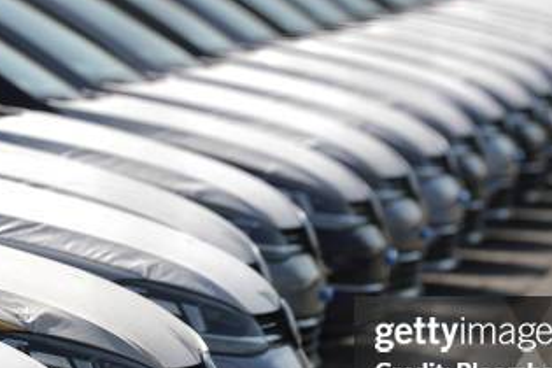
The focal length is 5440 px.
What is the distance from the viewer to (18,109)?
21.8 metres

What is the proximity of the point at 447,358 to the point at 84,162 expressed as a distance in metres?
3.94

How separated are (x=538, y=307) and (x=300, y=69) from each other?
13.1ft

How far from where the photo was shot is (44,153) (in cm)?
1976

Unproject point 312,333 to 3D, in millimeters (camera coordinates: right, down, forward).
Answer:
(138, 562, 20436)

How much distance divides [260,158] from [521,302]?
283 cm

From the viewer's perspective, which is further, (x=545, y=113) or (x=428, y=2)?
(x=428, y=2)

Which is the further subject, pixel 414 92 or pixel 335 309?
pixel 414 92

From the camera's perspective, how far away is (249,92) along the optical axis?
26.6 metres

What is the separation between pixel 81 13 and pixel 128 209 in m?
7.74

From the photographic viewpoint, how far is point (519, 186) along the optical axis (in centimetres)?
3513

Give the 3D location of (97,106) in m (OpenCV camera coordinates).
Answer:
(-0.76, -0.33, 23.15)

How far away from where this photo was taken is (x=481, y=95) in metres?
32.9

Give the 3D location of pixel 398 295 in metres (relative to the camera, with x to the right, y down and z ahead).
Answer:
(0.55, 0.50, 24.51)

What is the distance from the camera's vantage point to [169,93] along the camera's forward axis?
2461cm

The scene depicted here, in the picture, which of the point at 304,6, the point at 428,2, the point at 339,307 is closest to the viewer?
the point at 339,307

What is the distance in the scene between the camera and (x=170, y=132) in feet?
74.0

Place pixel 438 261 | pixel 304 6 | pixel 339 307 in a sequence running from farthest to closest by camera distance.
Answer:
1. pixel 304 6
2. pixel 438 261
3. pixel 339 307

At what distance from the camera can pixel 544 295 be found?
2911 cm

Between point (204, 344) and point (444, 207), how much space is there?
1182 cm

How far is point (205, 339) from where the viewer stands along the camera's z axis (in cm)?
1693

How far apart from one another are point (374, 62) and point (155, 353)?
688 inches

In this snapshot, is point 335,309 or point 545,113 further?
point 545,113
